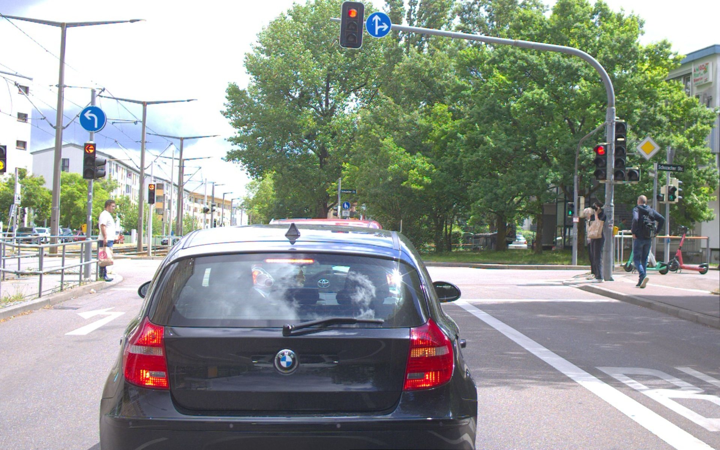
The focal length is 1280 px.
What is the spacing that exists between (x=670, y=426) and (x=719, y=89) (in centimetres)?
5709

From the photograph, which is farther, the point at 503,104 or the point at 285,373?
the point at 503,104

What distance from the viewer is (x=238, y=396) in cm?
535

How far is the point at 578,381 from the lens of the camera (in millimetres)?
11854

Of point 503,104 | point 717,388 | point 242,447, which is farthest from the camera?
point 503,104

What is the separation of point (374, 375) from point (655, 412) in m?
5.14

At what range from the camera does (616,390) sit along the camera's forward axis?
11216 millimetres

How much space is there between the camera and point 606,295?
80.7ft

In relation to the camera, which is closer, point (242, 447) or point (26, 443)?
point (242, 447)

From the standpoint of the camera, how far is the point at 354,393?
535cm

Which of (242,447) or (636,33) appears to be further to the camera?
(636,33)

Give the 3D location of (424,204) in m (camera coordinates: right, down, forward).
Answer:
(3.55, -0.82, 68.44)

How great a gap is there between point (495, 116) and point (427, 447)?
175ft

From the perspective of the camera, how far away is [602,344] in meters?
15.4

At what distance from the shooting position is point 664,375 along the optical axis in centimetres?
1252

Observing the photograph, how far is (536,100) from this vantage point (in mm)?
56015

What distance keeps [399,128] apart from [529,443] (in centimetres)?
6468

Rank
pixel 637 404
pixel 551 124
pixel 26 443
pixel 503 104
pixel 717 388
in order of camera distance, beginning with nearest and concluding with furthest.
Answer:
pixel 26 443 < pixel 637 404 < pixel 717 388 < pixel 503 104 < pixel 551 124

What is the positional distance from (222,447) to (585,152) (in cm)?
5101

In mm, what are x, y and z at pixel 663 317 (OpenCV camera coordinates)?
(4704, 1485, 19735)

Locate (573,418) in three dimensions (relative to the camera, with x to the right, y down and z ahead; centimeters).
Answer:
(164, 149, 977)

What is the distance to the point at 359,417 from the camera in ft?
17.3

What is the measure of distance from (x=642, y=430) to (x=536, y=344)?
6.21m
